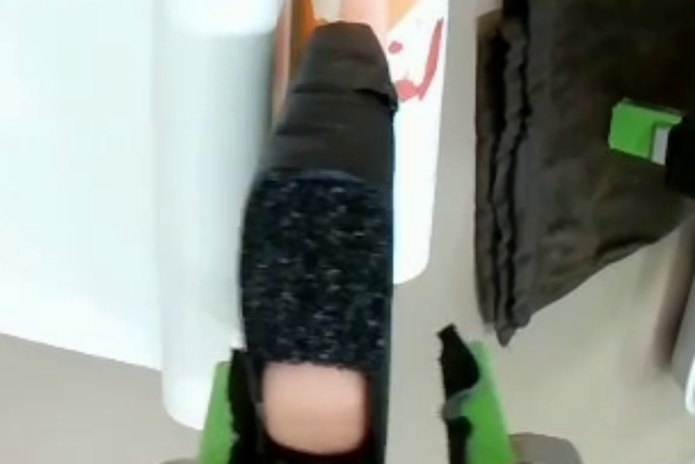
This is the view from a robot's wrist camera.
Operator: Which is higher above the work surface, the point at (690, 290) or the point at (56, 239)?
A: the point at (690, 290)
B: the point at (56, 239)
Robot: B: the point at (56, 239)
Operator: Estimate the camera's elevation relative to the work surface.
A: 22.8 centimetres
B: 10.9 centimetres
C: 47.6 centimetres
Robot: A: 22.8 centimetres
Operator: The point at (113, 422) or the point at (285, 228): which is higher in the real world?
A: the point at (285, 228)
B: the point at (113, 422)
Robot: A: the point at (285, 228)
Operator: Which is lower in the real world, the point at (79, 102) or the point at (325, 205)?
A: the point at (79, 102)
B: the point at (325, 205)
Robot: A: the point at (79, 102)
